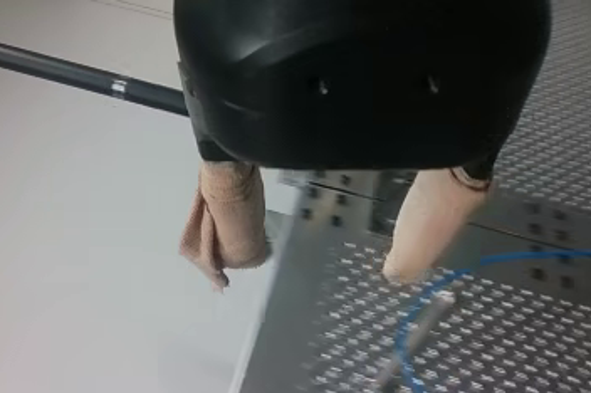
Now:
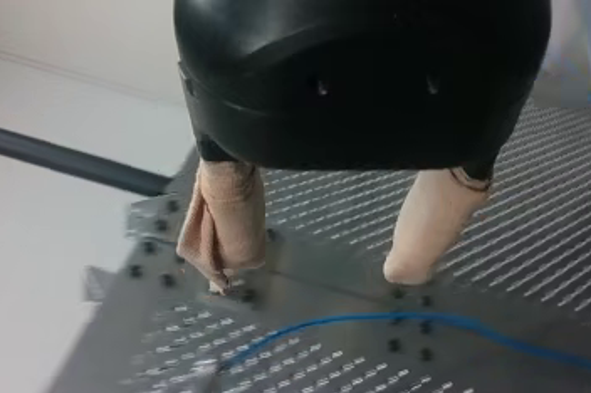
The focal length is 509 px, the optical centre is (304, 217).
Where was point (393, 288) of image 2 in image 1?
[532, 225]
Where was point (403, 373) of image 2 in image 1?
[546, 298]
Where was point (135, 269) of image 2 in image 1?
[306, 212]
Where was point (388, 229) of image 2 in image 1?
[518, 166]
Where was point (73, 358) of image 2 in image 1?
[276, 286]
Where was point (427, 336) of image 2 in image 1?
[564, 265]
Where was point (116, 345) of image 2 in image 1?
[306, 275]
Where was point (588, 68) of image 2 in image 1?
out of view
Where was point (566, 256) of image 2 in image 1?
out of view
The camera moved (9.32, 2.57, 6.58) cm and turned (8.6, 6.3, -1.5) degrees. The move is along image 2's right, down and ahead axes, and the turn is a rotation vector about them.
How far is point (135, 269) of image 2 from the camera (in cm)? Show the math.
Same point in image 1: (306, 212)
Lens distortion: small
Corrected for the turn = (306, 212) rotated by (-8.6, -6.3, 1.5) degrees = (249, 288)
Parallax in x = 249 - 135 = 114 px
Pixels from centre = 249 - 304 = -55 px
Depth = (focal length * move right - pixels from centre * move ahead) / parallax = (509 * 9.32 - (-55) * 6.58) / 114 = (4743.88 - (-361.9)) / 114 = 5105.78 / 114 = 44.8 cm
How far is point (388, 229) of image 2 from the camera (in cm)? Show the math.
Same point in image 1: (518, 166)
Lens distortion: small
Corrected for the turn = (518, 166) rotated by (-8.6, -6.3, 1.5) degrees = (454, 248)
Parallax in x = 454 - 388 = 66 px
Pixels from centre = 454 - 304 = 150 px
Depth = (focal length * move right - pixels from centre * move ahead) / parallax = (509 * 9.32 - 150 * 6.58) / 66 = (4743.88 - 987) / 66 = 3756.88 / 66 = 56.9 cm
